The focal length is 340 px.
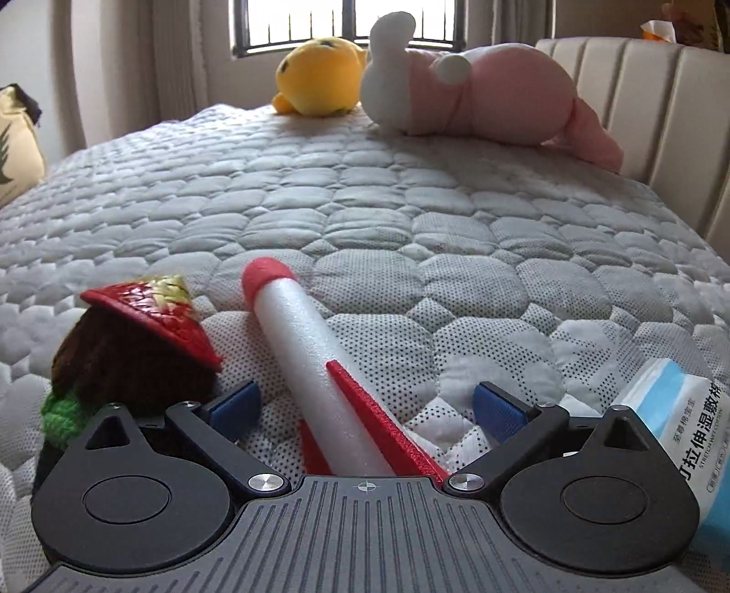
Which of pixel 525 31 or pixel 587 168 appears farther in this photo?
pixel 525 31

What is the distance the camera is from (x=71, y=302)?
0.20 meters

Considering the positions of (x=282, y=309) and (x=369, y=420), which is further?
(x=282, y=309)

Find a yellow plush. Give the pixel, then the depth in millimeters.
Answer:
[318, 78], 624 millimeters

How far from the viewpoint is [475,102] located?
473mm

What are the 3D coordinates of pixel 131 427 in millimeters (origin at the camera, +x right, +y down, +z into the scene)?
(-61, 33, 70)

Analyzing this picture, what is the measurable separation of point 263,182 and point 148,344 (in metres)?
0.31

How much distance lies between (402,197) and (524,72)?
36.1 centimetres

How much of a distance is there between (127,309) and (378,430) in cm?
9.8

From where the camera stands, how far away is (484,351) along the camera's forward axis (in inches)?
6.66

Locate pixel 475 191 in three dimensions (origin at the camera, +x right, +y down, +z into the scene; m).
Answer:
(0.119, -0.120, 0.348)

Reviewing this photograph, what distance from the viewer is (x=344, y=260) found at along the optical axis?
0.767 ft

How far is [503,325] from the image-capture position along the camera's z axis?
0.18 meters

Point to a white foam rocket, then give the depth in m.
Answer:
[306,359], 0.126 m

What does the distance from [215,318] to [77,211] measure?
42.5 centimetres

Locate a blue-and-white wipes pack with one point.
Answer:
[685, 425]

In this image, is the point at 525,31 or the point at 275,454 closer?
the point at 275,454

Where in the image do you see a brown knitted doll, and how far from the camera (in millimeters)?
(132, 359), 101 millimeters

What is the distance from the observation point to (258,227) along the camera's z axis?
27.6cm

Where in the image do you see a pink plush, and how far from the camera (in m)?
[492,91], 0.450 m

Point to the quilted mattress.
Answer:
(365, 220)

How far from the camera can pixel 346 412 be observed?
0.352ft

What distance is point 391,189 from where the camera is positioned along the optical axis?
1.118ft
